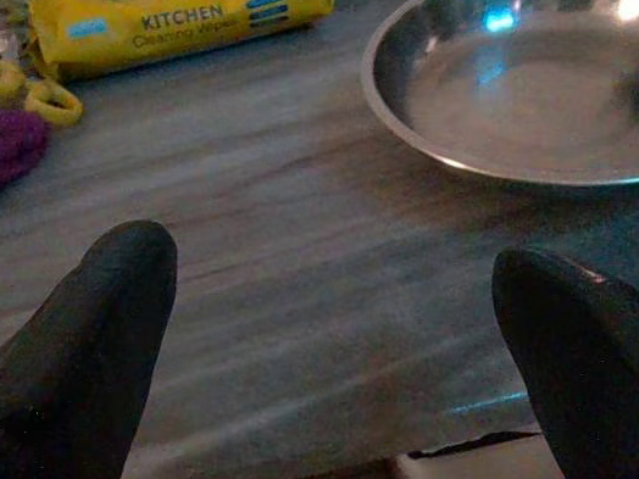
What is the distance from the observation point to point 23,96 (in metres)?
0.30

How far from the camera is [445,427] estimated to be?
0.14 metres

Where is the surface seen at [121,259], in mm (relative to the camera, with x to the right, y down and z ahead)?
(-33, 3, 82)

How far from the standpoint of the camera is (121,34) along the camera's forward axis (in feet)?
1.17

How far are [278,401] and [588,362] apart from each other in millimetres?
94

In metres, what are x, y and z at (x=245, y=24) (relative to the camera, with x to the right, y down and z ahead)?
(-0.057, -0.168, 0.382)

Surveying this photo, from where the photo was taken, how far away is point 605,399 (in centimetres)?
6.9

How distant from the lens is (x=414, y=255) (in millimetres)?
188

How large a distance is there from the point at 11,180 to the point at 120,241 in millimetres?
224

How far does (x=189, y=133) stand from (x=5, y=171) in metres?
0.10

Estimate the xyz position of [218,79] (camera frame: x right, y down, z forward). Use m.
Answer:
(-0.072, -0.114, 0.351)

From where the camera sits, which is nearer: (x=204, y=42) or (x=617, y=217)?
(x=617, y=217)

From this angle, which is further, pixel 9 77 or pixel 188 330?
pixel 9 77

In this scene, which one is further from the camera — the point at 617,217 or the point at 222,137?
the point at 222,137

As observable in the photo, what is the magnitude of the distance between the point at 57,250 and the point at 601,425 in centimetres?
21.0

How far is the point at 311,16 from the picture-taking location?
1.316 feet

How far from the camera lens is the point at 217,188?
0.783 feet

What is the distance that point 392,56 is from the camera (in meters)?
0.25

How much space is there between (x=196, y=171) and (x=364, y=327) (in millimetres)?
135

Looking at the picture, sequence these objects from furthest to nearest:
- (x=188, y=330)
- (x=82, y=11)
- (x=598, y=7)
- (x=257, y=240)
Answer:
(x=82, y=11) → (x=598, y=7) → (x=257, y=240) → (x=188, y=330)

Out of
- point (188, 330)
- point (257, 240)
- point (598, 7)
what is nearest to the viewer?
point (188, 330)

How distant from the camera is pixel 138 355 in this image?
81 mm

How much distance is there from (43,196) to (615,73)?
0.29m
